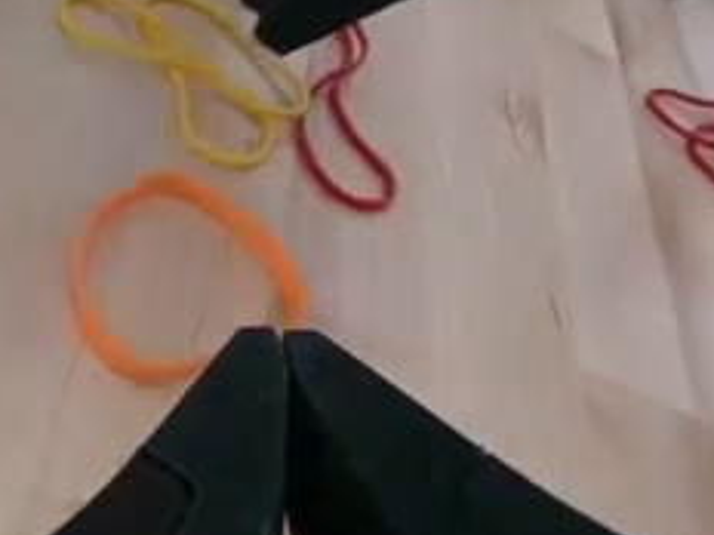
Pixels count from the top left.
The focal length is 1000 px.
[request] Depth of the spot at (620, 287) from the viewer, in cm? A rough figure will do.
[reply] 33 centimeters.
[request] I need to know which is nearer the camera, the spot at (613, 106) or the spot at (626, 259).
[reply] The spot at (626, 259).
[request] Where along the depth axis is the spot at (604, 299), counting from the camera, in cm? A rough figure will do.
[reply] 32 centimeters.
[request] farther from camera: the spot at (617, 118) than the spot at (604, 352)? Answer yes or no.
[reply] Yes.
[request] does the camera sit more than 13 centimeters from the spot at (213, 121)
Answer yes or no.
[reply] Yes.
[request] need distance the spot at (620, 287) to the spot at (604, 299)
Use cm. A rough figure will do.
[reply] 1 centimeter.
